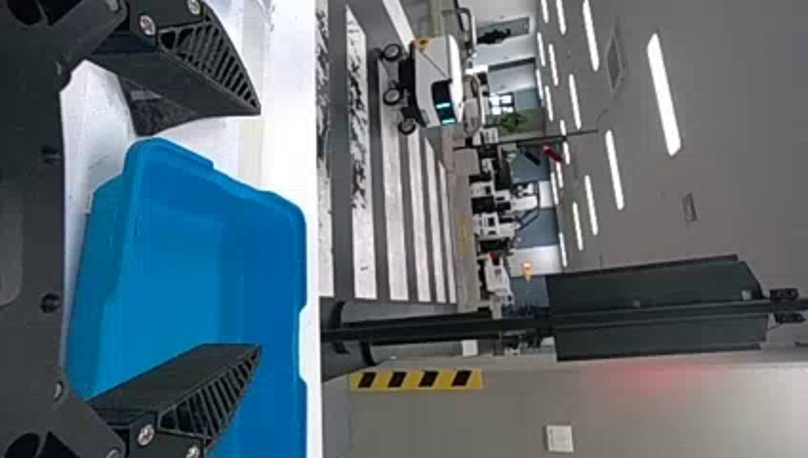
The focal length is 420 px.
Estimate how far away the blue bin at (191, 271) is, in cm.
41.6
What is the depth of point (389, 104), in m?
3.960
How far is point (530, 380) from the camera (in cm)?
222.9
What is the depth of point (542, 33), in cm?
681.6
